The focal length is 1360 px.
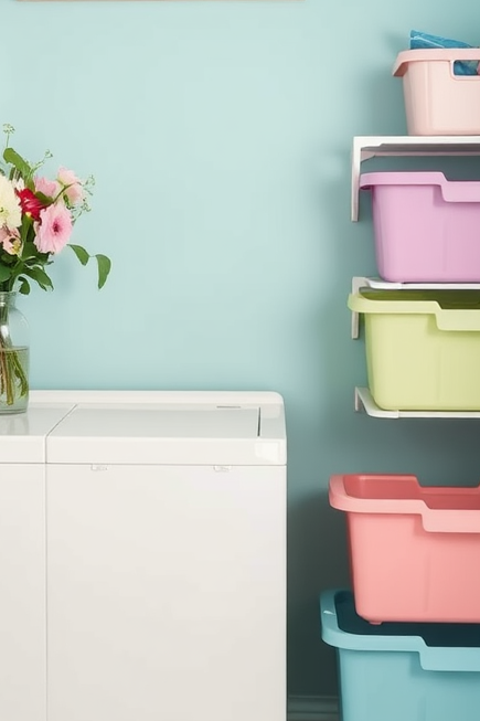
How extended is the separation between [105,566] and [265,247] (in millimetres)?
903

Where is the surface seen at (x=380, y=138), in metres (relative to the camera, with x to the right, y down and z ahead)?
(0.30, -0.47, 2.90)

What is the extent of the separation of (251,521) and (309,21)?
1.20 m

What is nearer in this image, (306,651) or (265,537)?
(265,537)

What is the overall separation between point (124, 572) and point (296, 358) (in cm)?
77

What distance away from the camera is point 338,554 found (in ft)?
10.8

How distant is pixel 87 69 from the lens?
125 inches

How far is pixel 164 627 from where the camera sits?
8.97 feet

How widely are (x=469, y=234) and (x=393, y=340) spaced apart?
272 mm

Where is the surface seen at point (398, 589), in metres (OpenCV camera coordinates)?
(0.32, 0.47, 2.86)

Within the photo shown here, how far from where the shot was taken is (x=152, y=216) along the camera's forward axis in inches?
126

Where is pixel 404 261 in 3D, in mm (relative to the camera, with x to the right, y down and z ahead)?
(345, -211, 2904)

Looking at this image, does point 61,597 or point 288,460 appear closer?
point 61,597

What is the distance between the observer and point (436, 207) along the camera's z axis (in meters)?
2.88

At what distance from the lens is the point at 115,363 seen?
3.25 metres

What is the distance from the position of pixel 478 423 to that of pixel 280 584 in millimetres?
763

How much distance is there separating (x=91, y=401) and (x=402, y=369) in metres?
0.74

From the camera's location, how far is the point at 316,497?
129 inches

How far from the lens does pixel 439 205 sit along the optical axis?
2.88 meters

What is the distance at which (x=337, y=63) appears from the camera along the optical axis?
3.18 meters

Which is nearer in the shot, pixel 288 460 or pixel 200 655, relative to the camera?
pixel 200 655
